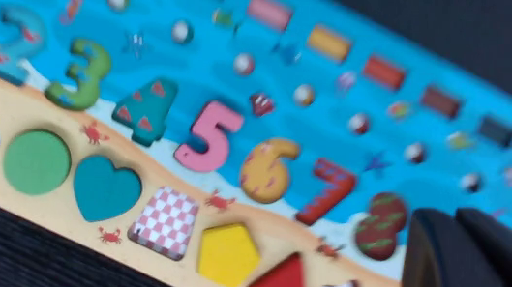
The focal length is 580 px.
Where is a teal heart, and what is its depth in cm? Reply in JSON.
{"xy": [106, 191], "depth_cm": 31.8}
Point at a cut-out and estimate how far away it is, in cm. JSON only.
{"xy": [229, 256], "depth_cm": 33.1}
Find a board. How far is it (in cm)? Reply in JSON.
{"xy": [124, 82], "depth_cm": 32.4}
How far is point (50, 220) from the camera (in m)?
0.319
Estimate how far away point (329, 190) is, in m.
0.339
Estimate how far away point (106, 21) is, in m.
0.323
